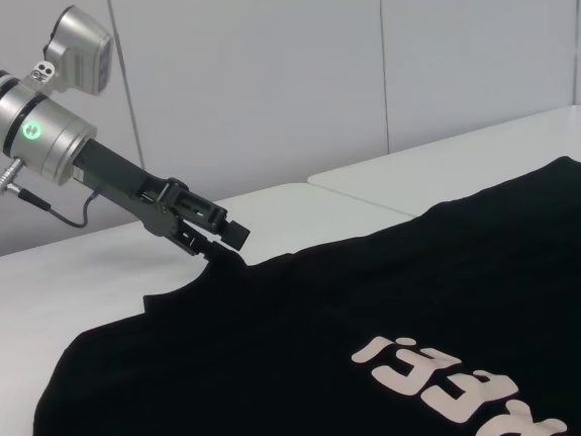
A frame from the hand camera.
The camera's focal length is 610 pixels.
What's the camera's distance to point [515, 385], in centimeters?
about 36 cm
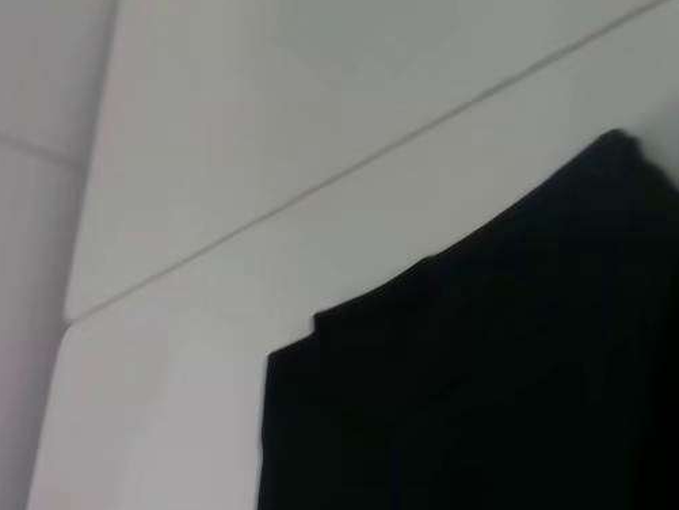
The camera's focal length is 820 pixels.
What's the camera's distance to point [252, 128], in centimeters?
about 59 cm
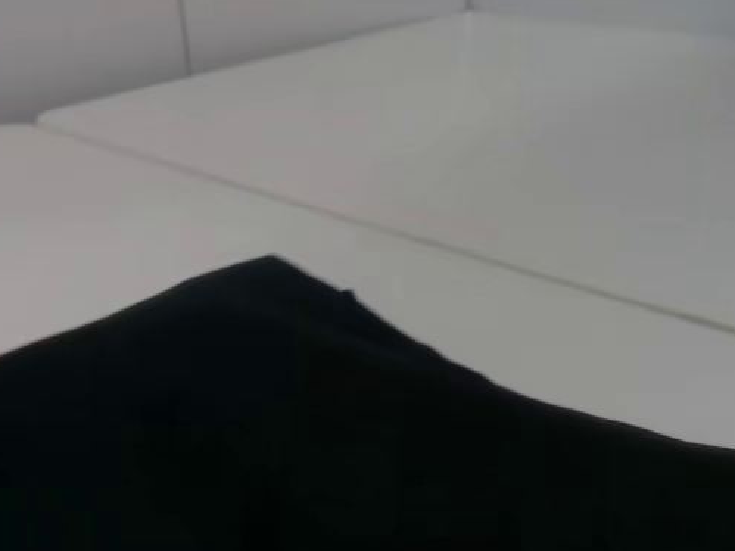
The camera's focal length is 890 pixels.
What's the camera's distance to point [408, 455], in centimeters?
about 29 cm
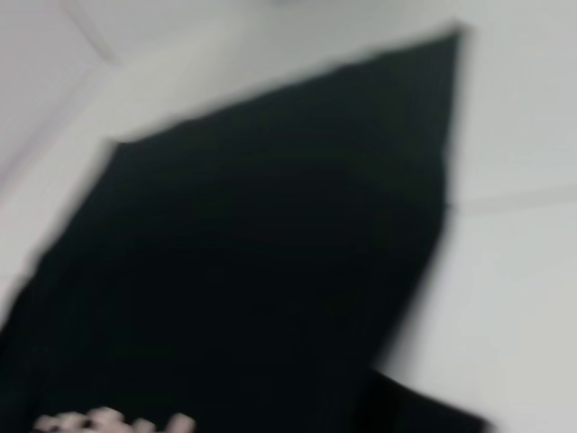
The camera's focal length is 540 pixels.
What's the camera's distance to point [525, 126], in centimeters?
about 42 cm
